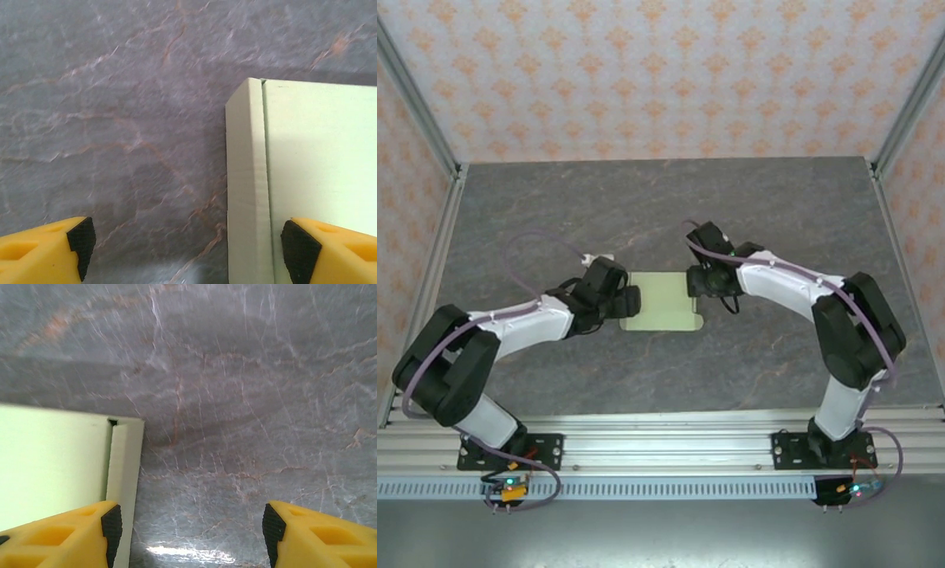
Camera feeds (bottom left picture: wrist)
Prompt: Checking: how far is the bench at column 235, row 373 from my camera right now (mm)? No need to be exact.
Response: approx. 137 mm

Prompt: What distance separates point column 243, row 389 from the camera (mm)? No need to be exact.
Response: approx. 137 mm

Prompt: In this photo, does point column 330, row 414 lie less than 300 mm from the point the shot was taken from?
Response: yes

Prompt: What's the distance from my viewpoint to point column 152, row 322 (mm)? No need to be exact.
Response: approx. 138 mm

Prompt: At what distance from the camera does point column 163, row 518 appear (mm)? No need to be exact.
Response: approx. 140 mm

